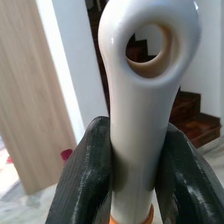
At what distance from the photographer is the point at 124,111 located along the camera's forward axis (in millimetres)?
60

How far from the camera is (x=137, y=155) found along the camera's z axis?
0.066 metres

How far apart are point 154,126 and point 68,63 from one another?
2.737 feet

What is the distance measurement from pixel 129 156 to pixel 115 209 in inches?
1.49

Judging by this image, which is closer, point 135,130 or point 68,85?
point 135,130

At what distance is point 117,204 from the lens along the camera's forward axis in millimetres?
85

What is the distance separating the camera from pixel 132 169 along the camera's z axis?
0.069 meters

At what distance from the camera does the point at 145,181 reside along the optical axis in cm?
7.4

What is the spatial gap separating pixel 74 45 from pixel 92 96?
24.1cm

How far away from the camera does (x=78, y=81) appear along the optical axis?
86.0 cm

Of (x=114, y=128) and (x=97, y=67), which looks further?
(x=97, y=67)

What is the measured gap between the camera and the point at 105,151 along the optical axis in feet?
0.212

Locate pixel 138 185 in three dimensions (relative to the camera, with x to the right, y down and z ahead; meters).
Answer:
(0.010, 0.029, 0.075)

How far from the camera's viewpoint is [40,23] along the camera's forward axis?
43.68 inches

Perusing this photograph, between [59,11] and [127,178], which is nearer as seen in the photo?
[127,178]

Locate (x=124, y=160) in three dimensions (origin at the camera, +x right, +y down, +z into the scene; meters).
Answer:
(0.005, 0.018, 0.068)

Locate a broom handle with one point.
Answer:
[146,70]
